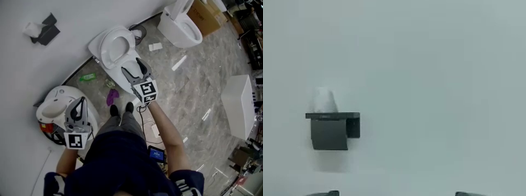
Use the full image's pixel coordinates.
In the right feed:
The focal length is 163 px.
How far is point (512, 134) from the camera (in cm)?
65.9
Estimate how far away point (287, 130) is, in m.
0.641
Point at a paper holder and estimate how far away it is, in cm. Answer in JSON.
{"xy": [332, 128], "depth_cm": 54.4}
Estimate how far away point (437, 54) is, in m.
0.662
